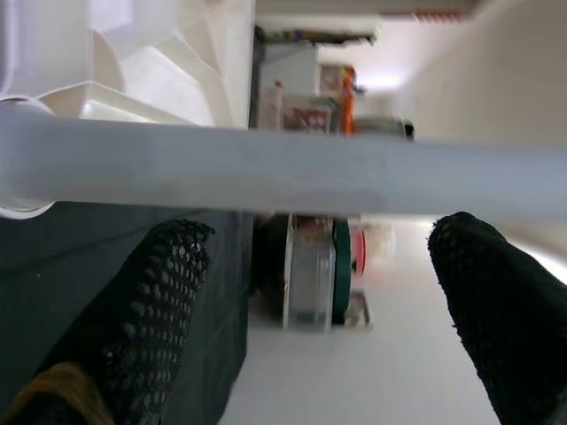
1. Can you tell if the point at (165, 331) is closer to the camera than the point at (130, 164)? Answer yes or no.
Yes.
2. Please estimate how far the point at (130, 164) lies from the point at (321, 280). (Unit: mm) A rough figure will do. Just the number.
1037
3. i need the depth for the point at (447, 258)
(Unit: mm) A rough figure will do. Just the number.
90
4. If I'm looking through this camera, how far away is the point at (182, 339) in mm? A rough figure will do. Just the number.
80
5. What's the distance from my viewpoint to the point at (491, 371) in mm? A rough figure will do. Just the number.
72
